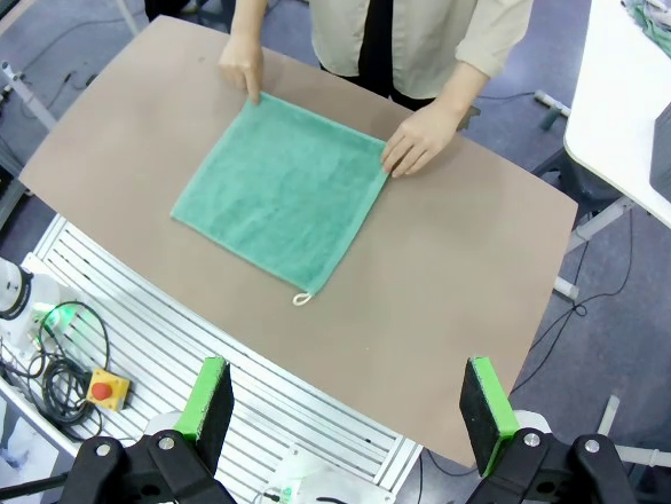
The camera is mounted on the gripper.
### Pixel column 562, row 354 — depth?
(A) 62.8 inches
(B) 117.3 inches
(A)

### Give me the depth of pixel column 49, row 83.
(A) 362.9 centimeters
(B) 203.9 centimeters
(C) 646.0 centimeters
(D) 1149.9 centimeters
(B)

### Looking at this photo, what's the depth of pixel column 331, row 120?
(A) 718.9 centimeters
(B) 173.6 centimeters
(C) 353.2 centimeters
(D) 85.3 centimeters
(D)

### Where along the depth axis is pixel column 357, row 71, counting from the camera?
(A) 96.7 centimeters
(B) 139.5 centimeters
(A)

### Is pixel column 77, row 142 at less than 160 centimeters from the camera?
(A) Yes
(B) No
(A)

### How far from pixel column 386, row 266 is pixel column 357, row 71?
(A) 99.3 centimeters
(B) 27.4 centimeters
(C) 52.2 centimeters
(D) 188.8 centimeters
(C)

